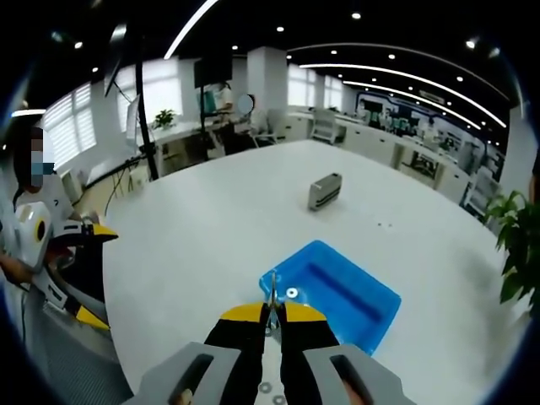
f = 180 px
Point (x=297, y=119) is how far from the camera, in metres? Its depth is about 2.927 m.
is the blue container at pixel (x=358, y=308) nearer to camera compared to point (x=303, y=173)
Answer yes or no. Yes
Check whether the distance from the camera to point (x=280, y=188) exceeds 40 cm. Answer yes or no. Yes
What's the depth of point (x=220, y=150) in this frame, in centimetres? Close to 227.7 cm.
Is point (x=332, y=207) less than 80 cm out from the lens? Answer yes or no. Yes
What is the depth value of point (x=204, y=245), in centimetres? Its depth is about 33.2 cm.
